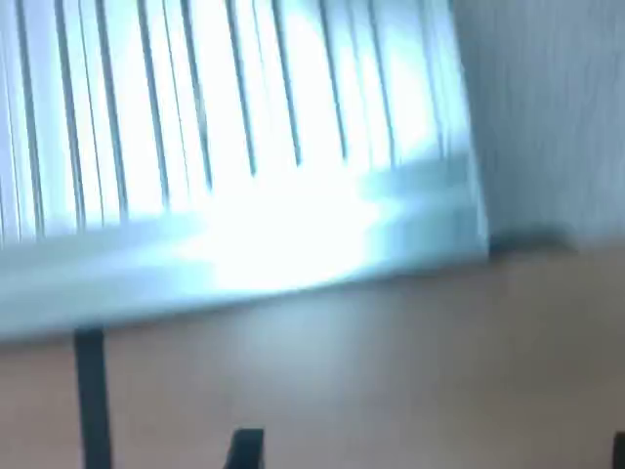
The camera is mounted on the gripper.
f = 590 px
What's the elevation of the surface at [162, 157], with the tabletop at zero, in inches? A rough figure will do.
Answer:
approximately 2 inches
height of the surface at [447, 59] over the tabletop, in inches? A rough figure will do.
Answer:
approximately 2 inches
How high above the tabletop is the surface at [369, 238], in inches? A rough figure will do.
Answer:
approximately 2 inches
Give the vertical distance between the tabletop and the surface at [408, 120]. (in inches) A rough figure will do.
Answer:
approximately 2 inches
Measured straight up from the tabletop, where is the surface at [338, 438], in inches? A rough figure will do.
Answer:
approximately 0 inches
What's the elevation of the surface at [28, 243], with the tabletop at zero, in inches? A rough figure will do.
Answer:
approximately 2 inches
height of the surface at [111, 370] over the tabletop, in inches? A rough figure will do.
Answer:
approximately 0 inches
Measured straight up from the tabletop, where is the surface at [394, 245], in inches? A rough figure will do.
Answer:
approximately 2 inches
